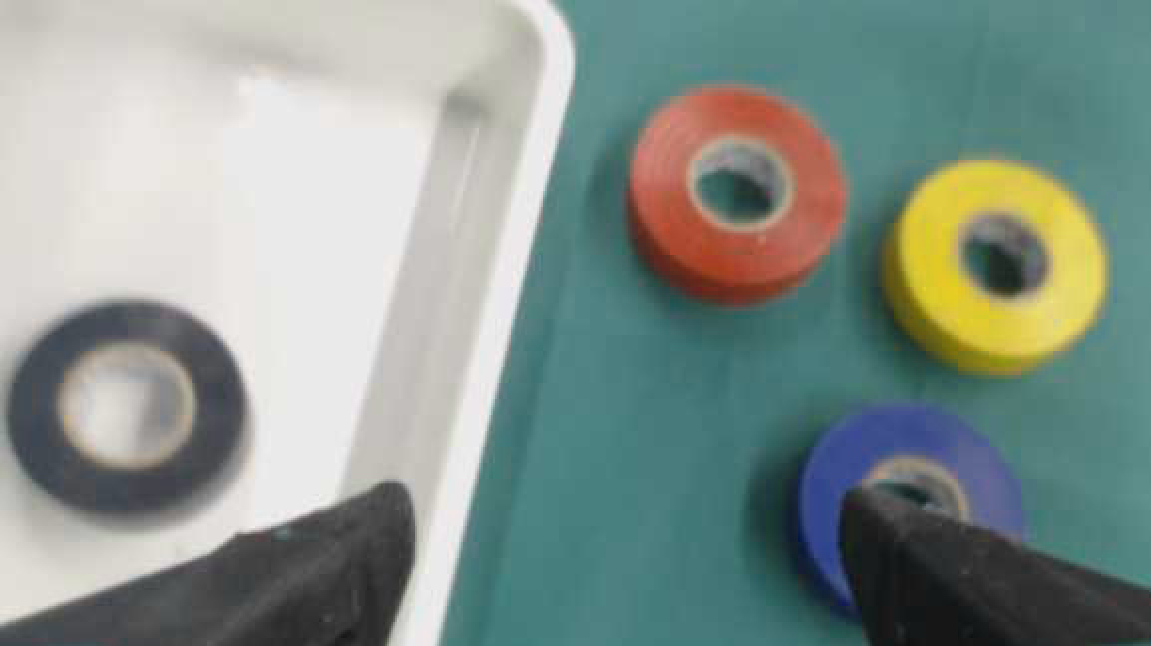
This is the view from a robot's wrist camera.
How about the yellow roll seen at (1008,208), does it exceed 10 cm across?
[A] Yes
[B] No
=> B
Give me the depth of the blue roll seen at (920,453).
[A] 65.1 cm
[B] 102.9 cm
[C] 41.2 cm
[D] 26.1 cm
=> C
